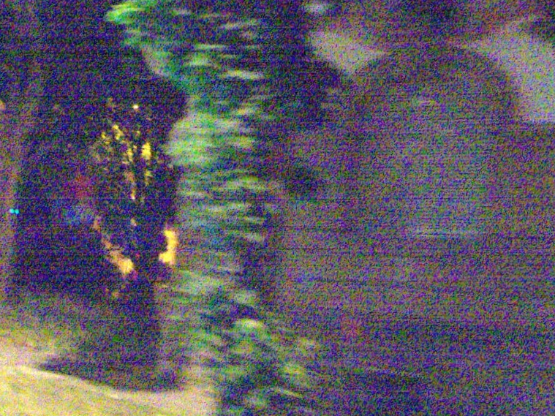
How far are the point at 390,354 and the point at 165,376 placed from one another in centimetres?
276

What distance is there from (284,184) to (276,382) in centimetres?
143

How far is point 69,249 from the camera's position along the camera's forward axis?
2262 cm

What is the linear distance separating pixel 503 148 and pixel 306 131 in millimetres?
2583

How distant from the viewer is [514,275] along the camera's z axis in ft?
24.0

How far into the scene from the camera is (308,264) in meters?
8.13

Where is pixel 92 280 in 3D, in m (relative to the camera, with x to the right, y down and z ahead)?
(-5.98, 2.23, 22.67)

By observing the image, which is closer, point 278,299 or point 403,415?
point 278,299

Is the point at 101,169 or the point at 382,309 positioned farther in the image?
the point at 101,169

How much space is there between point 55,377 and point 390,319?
3.59 metres

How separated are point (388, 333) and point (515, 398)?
4.30 feet

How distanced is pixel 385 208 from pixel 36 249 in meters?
16.1

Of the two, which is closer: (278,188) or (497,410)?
(278,188)

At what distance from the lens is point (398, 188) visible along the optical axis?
26.3 ft

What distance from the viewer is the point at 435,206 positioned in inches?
310

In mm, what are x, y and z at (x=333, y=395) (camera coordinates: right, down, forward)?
(589, 1945, 7757)

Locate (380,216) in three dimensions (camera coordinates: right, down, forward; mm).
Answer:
(1096, 96, 8091)

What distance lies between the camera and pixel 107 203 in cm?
2413

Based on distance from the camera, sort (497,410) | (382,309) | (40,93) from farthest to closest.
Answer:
(40,93), (382,309), (497,410)

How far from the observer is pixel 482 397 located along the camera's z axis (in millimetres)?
7196

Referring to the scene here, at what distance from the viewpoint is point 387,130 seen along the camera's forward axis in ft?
26.9

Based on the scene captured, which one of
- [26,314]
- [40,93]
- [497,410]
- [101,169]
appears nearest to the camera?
[497,410]

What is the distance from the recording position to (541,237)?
7.26 meters
